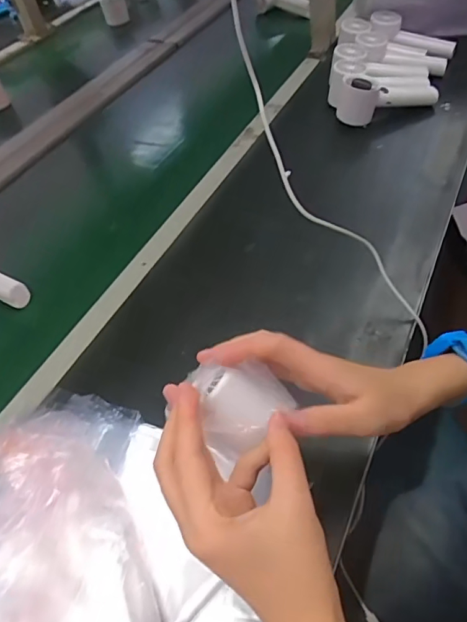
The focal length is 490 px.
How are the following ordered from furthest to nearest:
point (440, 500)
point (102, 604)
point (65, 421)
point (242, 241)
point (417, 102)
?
point (417, 102) → point (242, 241) → point (440, 500) → point (65, 421) → point (102, 604)

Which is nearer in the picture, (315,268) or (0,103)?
(315,268)

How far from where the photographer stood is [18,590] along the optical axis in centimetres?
35.0

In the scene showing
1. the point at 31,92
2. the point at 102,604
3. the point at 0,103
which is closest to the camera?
the point at 102,604

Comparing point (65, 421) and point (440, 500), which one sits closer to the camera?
point (65, 421)

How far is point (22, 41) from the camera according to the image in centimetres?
115.8

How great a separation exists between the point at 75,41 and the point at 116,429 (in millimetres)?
1336

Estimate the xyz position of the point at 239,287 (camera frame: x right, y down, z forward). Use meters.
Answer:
(0.008, -0.028, 0.577)

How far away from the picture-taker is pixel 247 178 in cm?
68.2

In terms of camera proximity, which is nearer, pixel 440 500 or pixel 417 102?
pixel 440 500

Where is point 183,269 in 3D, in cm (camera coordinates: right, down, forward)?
(-5.8, -5.0, 59.2)

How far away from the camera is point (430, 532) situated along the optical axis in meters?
0.510

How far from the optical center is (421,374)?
0.354 metres

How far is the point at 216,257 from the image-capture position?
1.990 ft

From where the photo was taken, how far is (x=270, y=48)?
40.86 inches

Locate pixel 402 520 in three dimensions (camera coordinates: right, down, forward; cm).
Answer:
(19.2, 23.6, 53.8)

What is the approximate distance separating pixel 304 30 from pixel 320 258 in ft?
2.229

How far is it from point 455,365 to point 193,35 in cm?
91.5

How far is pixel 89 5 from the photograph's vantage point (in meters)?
1.228

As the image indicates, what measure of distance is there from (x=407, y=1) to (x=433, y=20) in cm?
5.6

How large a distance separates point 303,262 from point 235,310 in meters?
0.104

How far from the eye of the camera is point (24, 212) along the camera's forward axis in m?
1.303

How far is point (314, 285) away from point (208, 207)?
19.6 cm
